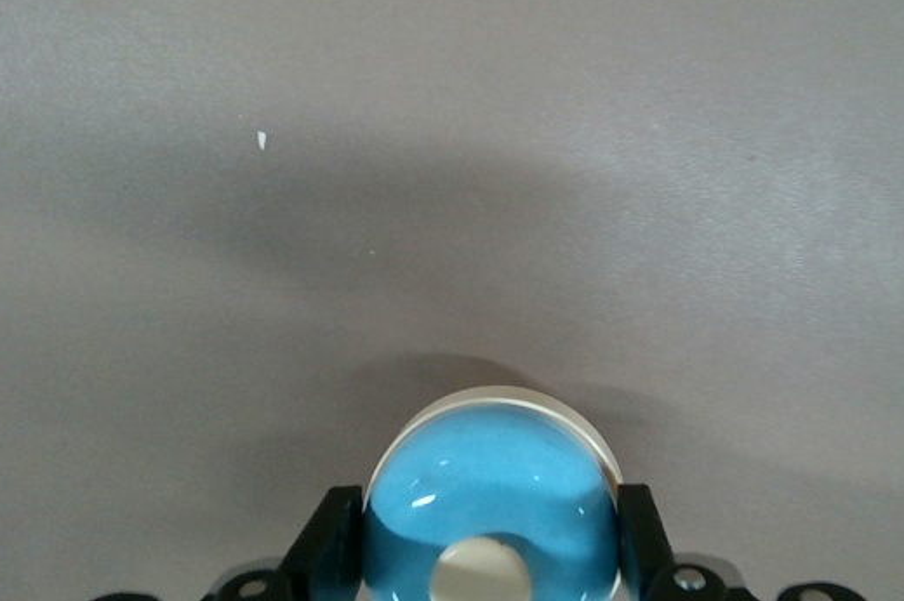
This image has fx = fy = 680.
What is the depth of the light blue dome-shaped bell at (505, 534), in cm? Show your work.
Physical size ≈ 5.4 cm
Edge pixels: (364, 529), (615, 538)
Size in pixels = √((615 - 364)² + (538 - 529)²) = 251 px
Distance = focal length × physical size / size in pixels = 680 × 5.4 / 251 = 14.6 cm
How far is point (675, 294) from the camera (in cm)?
19.5
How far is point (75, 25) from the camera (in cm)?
19.3
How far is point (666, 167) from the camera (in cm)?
19.1
